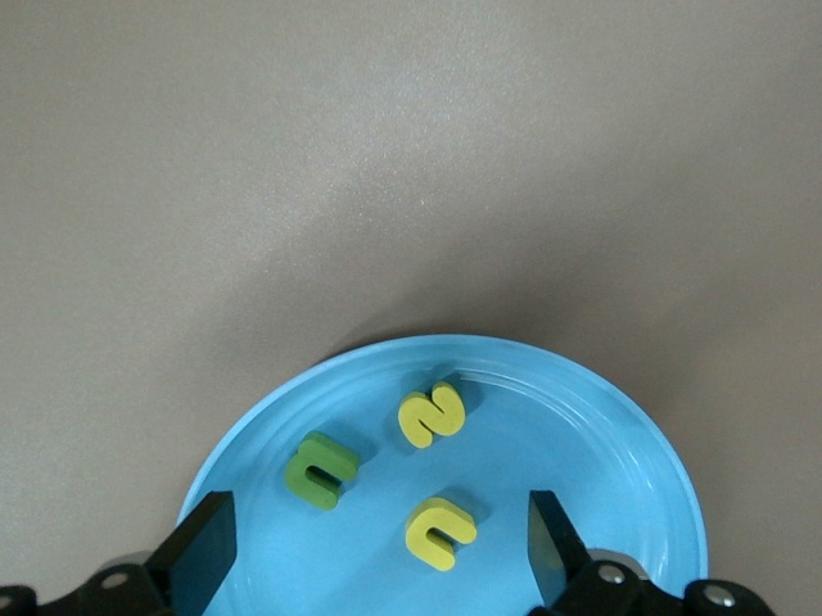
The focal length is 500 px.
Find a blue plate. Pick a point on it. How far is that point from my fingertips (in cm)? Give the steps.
Where the fingertips would meet: at (383, 501), depth ~ 16.4 cm
Blue plate: at (549, 426), depth ~ 19.1 cm
Forward = object depth - fingertip depth = 19.1 - 16.4 = 2.7 cm
Right of the fingertips ~ 6.2 cm
Down from the fingertips ~ -1.9 cm
Total distance = sqrt(forward**2 + right**2 + down**2) = sqrt(2.7**2 + 6.2**2 + (-1.9)**2) = 7.0 cm
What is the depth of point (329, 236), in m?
0.185
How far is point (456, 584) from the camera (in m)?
0.203
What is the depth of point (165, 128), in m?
0.177
